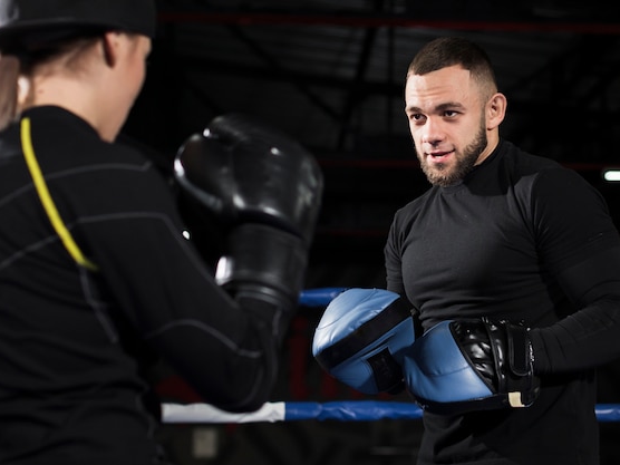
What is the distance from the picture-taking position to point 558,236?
158 centimetres

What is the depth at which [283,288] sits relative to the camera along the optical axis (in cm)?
103

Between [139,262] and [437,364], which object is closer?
[139,262]

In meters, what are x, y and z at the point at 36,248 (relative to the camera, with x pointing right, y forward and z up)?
(-0.29, 0.89, -0.02)

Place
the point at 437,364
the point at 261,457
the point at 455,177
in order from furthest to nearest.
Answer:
the point at 261,457, the point at 455,177, the point at 437,364

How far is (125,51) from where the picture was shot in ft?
3.25

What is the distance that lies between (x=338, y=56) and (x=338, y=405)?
545 centimetres

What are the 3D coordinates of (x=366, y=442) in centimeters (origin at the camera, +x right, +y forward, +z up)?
(64, 960, -240)

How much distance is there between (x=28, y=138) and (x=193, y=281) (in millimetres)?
240

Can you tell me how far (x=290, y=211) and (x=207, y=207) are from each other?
0.34 ft

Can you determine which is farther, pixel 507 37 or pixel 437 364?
pixel 507 37

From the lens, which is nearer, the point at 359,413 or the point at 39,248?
the point at 39,248

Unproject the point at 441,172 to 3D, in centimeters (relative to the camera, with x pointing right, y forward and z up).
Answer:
(29, 184, 13)

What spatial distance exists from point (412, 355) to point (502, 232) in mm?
304

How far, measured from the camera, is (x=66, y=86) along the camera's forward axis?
98 centimetres

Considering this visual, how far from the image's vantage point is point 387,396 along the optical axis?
9024 millimetres

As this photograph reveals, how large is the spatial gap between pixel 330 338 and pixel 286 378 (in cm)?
800

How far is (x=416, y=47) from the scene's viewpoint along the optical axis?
724 centimetres

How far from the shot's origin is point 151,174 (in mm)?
925

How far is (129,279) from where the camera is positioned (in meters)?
0.89

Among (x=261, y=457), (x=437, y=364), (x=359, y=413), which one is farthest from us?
(x=261, y=457)

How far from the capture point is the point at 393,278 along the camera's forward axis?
6.48 ft

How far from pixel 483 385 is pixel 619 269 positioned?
1.10 feet
